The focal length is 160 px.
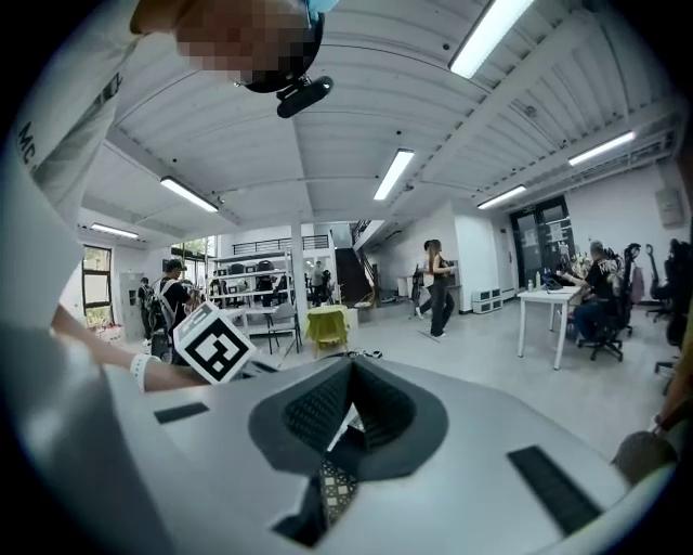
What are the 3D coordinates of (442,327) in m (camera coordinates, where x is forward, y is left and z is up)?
(2.580, -1.564, -0.905)

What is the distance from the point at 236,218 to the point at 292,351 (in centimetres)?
333.6

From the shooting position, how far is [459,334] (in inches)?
96.72

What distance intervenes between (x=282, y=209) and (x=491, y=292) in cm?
533.2

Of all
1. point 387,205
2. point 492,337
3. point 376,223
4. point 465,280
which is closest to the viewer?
point 492,337

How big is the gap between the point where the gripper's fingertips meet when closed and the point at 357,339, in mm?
2979

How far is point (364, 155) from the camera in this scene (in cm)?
210.2

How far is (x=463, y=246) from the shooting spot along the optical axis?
3.49 m

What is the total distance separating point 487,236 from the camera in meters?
3.64

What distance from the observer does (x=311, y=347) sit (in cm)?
264.8

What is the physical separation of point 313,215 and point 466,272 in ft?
13.06

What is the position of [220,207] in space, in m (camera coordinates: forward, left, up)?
(2.676, 2.705, 1.401)

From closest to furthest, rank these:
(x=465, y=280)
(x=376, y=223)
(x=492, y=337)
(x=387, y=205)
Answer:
(x=492, y=337)
(x=465, y=280)
(x=387, y=205)
(x=376, y=223)

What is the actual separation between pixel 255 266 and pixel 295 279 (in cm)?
96.3

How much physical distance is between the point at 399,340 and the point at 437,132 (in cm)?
319.2

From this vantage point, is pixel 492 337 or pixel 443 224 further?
pixel 443 224

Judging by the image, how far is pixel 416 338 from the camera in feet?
8.53

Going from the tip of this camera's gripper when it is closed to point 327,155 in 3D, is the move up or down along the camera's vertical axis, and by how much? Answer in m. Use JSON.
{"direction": "up", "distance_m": 1.785}

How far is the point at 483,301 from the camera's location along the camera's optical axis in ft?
10.56

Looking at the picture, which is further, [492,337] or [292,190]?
[292,190]

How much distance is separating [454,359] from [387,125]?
302.6cm

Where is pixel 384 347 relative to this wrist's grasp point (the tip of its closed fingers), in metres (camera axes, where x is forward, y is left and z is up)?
(2.338, -0.519, -1.076)

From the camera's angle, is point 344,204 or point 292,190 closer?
point 292,190

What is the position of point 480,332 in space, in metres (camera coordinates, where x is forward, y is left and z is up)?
(2.328, -2.204, -0.971)

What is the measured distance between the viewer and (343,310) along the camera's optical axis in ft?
7.38

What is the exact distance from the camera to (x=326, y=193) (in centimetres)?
311.2

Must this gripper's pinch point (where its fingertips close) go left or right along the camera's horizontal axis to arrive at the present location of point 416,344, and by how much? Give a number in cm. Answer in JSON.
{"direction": "right", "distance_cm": 101.8}
